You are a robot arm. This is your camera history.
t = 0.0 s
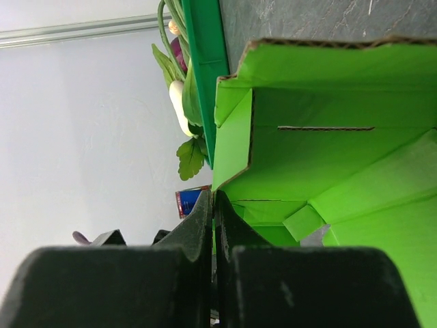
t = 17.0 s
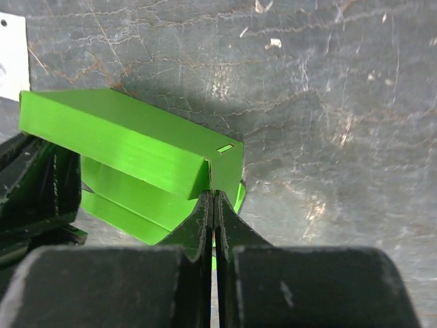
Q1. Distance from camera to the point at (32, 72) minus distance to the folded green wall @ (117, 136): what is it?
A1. about 11 centimetres

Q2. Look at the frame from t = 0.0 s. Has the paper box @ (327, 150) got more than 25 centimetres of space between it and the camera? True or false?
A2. false

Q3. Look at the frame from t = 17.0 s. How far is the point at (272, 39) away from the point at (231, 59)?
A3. about 3 centimetres

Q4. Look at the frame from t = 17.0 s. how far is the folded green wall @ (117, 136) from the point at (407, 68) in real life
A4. about 17 centimetres

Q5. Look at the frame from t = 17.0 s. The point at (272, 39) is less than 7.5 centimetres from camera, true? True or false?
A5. false

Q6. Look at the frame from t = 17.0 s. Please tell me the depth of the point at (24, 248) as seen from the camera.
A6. about 16 centimetres

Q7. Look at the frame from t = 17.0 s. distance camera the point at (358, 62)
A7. about 16 centimetres

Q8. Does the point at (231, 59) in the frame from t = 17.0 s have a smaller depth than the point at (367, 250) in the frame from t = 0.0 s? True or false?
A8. false

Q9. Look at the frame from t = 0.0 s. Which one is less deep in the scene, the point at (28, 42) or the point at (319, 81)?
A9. the point at (319, 81)

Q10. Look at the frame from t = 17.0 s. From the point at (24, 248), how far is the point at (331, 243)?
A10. about 21 centimetres

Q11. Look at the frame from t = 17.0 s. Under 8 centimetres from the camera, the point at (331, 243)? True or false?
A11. false

